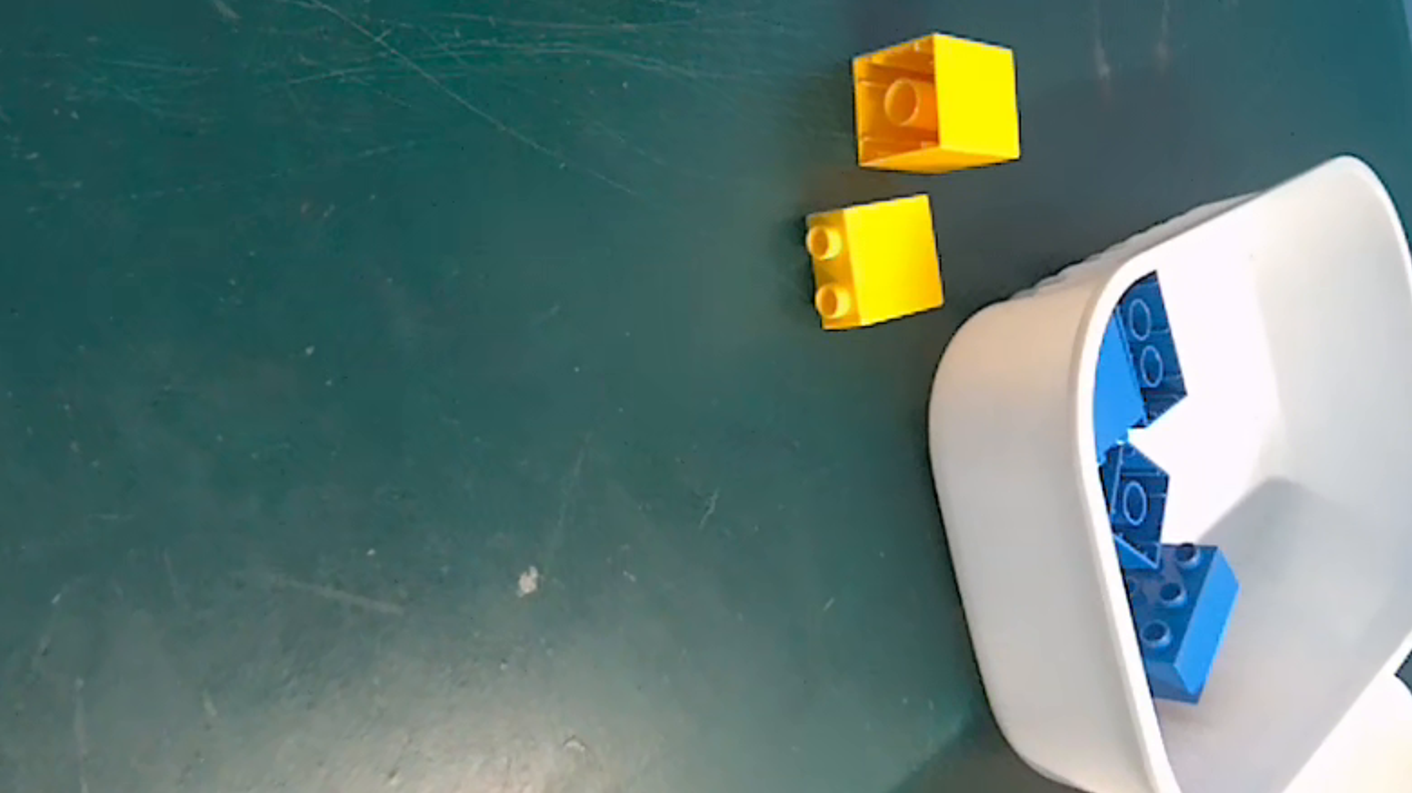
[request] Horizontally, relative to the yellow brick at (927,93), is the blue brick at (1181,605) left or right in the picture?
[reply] Right
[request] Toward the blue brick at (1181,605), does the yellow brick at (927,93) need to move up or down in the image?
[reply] Down
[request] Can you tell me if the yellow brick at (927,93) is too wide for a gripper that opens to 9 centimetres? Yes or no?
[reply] No
